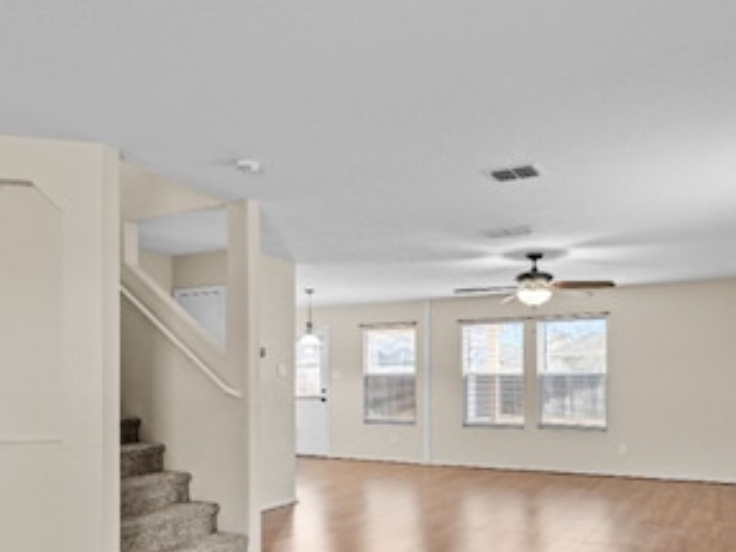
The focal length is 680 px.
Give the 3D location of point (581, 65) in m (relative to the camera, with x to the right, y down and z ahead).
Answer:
(0.82, -0.79, 2.77)

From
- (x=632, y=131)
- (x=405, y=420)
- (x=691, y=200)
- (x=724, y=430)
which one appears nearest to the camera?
(x=632, y=131)

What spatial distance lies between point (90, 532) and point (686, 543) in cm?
424

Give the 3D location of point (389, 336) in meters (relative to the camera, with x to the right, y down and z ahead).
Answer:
(0.32, 0.97, 10.22)

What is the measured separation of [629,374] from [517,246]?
3.35 m

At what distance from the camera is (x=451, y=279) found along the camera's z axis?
26.4 feet

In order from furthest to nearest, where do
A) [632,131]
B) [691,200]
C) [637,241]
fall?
[637,241] → [691,200] → [632,131]

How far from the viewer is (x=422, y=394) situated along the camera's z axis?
9.75 meters

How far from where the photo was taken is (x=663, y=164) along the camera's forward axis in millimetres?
3950

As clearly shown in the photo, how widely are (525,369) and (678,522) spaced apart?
365cm

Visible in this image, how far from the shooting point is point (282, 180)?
14.0ft

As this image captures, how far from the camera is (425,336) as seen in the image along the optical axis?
32.4ft

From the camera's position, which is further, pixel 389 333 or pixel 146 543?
pixel 389 333

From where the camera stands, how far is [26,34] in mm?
2524

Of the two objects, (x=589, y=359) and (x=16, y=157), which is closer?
(x=16, y=157)

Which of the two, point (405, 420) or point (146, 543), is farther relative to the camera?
point (405, 420)

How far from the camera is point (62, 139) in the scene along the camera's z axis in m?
3.59

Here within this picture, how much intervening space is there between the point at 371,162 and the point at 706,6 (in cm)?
192

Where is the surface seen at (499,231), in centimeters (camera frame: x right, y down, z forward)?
(106, -32, 559)

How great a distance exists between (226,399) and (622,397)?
18.8 ft

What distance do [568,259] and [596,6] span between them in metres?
4.67

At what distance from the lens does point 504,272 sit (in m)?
7.57

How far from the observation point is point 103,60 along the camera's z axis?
2.72 m
